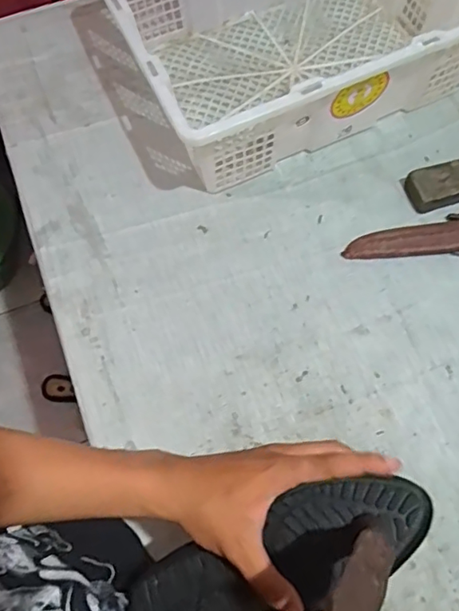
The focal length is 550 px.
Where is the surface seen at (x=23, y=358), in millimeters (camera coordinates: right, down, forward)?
(-551, 139, 1532)

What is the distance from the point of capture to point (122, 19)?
667mm

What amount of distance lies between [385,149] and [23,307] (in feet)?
3.686

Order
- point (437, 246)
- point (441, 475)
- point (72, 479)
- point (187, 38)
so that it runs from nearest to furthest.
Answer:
point (72, 479), point (441, 475), point (437, 246), point (187, 38)

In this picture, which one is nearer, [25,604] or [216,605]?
[25,604]

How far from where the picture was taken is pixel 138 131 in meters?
0.799

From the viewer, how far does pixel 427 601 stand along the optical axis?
1.857ft

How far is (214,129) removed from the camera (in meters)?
0.590

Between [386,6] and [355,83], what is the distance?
355mm

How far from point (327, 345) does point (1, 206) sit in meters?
1.268

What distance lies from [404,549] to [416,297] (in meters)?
0.348

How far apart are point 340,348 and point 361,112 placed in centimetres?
32.5

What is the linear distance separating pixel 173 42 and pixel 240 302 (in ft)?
1.529

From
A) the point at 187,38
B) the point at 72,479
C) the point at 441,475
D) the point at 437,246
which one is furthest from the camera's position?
the point at 187,38

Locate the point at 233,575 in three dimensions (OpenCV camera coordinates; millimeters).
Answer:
(4, 200, 431)

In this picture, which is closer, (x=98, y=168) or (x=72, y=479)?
(x=72, y=479)

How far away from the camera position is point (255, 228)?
0.730 meters

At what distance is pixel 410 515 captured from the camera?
404 mm

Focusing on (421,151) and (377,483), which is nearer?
(377,483)

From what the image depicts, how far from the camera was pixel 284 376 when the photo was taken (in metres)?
0.652

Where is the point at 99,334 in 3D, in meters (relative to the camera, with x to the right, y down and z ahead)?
(-0.155, 0.034, 0.676)

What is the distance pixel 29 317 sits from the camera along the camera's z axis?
5.063 feet

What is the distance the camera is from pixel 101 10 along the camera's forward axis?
89.5cm
